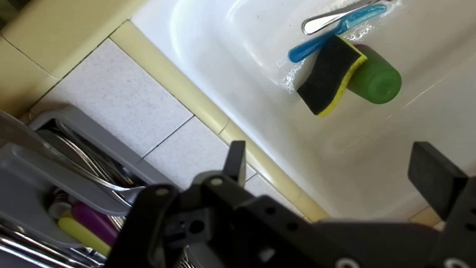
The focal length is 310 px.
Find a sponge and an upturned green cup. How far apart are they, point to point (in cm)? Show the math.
Sponge: at (331, 73), depth ≈ 47.4 cm
Upturned green cup: at (377, 78), depth ≈ 43.7 cm
Difference across the image ≈ 5.9 cm
Depth difference = 47.4 - 43.7 = 3.7 cm
Total distance = √(difference across the image² + depth difference²) = √(5.9² + 3.7²) = 7.0 cm
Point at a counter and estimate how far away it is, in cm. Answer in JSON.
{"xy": [121, 93], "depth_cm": 29.9}
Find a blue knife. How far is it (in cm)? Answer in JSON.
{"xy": [312, 48], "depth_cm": 49.3}
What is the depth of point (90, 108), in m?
0.300
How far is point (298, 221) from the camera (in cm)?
8.8
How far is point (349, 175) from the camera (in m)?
0.595
